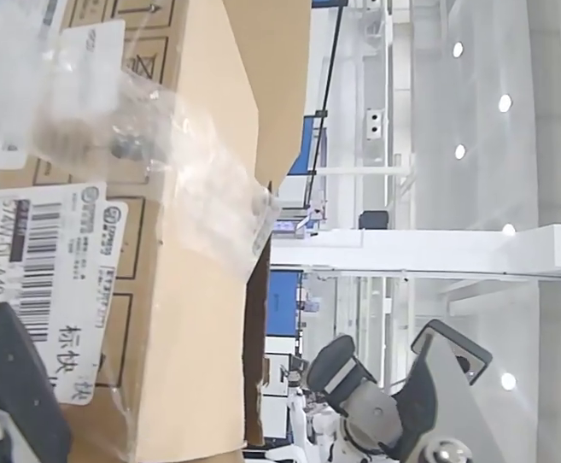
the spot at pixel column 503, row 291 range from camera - 5.85 meters
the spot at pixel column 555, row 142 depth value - 5.25 meters
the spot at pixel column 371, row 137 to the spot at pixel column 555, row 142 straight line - 2.24 meters
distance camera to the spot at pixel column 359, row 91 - 6.45 meters
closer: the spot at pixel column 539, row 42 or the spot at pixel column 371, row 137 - the spot at pixel column 539, row 42
